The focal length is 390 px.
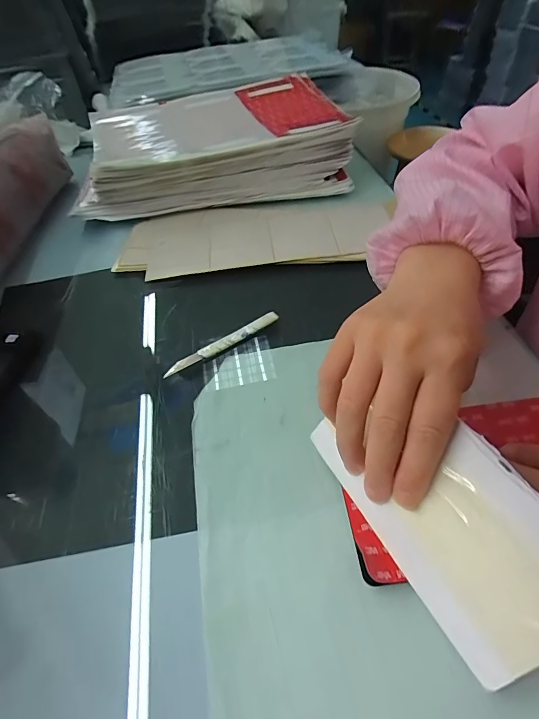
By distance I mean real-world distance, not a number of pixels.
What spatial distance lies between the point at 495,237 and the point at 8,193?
0.50 meters

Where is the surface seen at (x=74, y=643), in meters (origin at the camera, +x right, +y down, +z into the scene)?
(-0.156, 0.228, 0.312)

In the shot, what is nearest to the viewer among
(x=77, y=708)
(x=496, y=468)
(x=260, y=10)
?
(x=496, y=468)

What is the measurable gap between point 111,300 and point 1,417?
0.487 ft

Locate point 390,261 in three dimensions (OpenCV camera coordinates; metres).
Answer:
(0.086, -0.070, 0.279)

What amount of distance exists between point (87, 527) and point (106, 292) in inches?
9.92

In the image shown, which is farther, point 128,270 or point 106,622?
point 128,270

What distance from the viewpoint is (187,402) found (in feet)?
1.00

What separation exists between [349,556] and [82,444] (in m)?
0.34

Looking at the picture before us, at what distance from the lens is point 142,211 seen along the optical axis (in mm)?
474

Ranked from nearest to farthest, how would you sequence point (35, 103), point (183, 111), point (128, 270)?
point (128, 270) < point (35, 103) < point (183, 111)

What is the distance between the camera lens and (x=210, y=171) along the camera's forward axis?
1.464 ft

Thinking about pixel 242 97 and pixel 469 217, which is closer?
pixel 469 217

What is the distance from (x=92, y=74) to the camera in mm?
861

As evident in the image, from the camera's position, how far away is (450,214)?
9.45 inches

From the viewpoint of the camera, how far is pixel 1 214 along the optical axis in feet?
1.43

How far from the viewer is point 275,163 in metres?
0.46

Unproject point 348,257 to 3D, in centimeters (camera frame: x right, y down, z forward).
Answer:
(8.1, -10.4, 39.8)

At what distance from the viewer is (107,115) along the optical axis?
0.55m

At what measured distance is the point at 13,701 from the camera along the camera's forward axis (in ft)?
0.91

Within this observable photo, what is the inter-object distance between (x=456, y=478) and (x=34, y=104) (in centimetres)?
62.3

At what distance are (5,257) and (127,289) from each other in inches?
6.17

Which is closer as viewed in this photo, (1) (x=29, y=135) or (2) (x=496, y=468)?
(2) (x=496, y=468)
